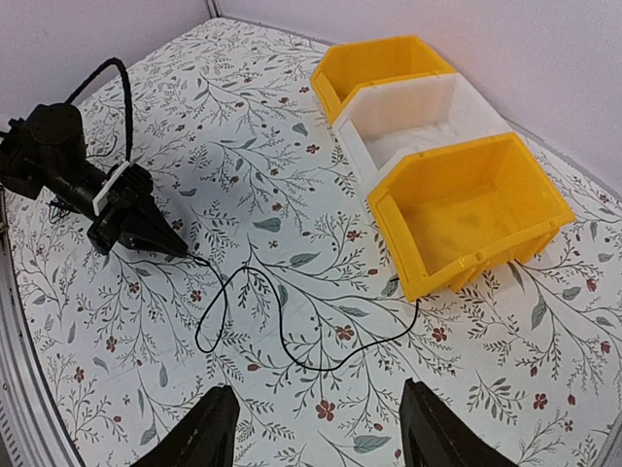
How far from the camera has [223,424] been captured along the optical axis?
8.8cm

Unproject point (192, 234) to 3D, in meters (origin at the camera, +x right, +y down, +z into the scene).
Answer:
(-0.144, 0.004, 0.383)

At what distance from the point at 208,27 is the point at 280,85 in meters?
0.416

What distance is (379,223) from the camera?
12.72 inches

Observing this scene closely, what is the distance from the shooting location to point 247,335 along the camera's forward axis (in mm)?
312

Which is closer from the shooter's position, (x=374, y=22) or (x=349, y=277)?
(x=349, y=277)

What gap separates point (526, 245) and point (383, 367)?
0.588 feet

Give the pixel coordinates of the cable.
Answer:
(292,358)

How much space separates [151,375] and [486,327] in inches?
13.53

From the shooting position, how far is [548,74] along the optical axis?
13.32 inches

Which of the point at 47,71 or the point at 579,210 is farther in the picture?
the point at 47,71

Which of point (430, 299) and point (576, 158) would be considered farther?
point (576, 158)

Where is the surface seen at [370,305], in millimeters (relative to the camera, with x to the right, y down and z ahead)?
(57, 71, 313)

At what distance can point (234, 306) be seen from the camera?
32.9cm

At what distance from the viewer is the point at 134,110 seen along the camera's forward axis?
559 millimetres

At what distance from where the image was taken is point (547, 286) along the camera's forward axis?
29.2 cm

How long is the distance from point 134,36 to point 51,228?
0.577m

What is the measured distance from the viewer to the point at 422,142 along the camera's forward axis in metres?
0.411
